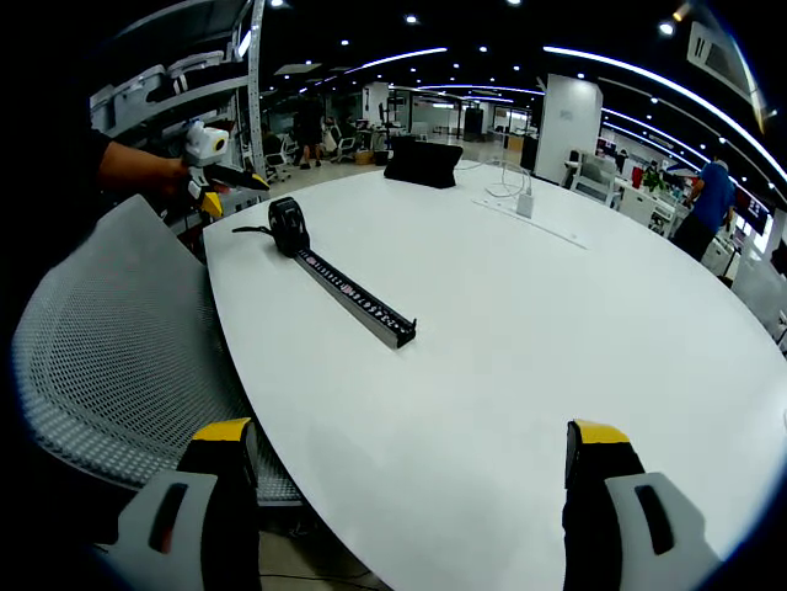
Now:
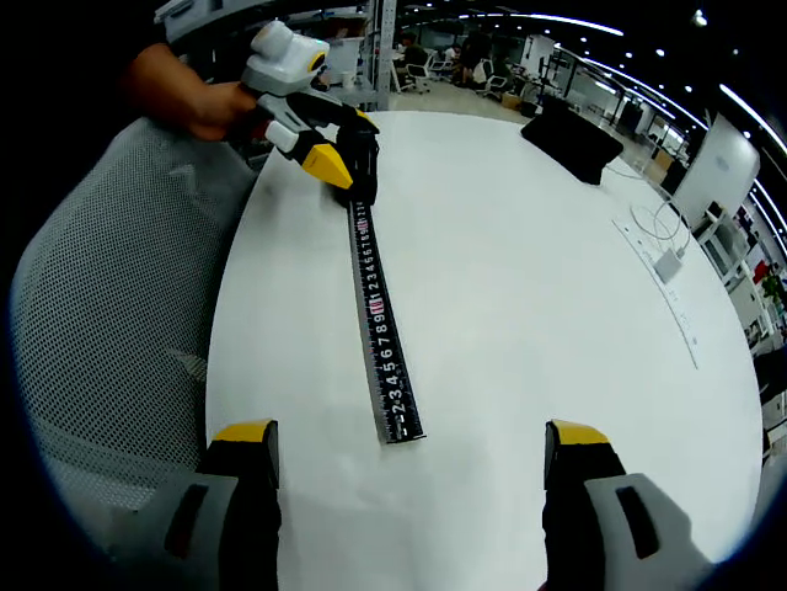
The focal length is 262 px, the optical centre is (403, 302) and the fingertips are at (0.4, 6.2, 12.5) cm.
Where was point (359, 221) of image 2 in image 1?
[308, 259]
